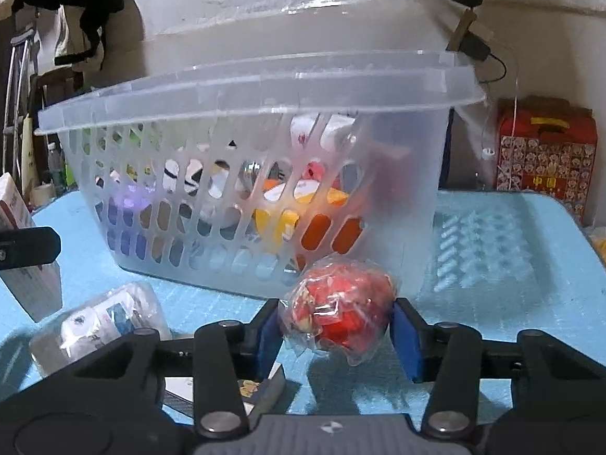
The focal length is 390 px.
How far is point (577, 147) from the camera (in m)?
0.81
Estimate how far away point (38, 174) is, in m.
1.23
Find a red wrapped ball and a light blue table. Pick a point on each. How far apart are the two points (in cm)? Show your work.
Red wrapped ball: at (339, 310), depth: about 12.5 cm
Light blue table: at (524, 274), depth: about 22.8 cm
Difference in the image plane: about 12.0 cm
Depth difference = 22.8 - 12.5 = 10.3 cm
Straight-line distance = sqrt(difference in the image plane^2 + depth difference^2) = sqrt(12.0^2 + 10.3^2) = 15.8 cm
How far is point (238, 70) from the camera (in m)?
0.33
